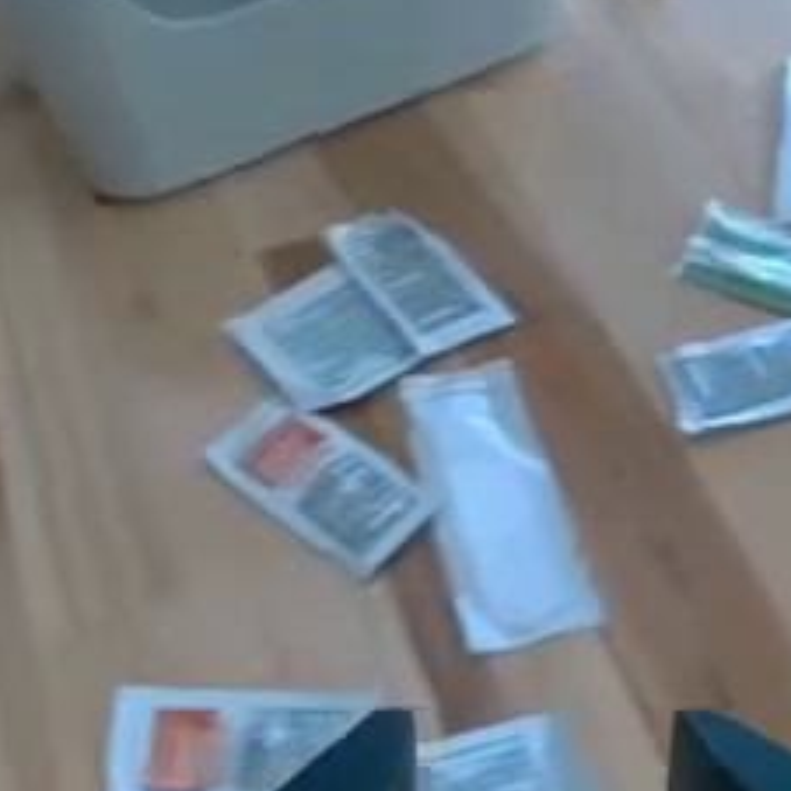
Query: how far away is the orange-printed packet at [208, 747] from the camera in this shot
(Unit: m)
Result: 0.267
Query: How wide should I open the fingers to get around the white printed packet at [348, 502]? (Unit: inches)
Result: 1.2
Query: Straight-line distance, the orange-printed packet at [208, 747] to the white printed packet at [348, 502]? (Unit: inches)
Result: 2.9
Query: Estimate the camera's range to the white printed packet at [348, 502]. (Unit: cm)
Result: 30.1
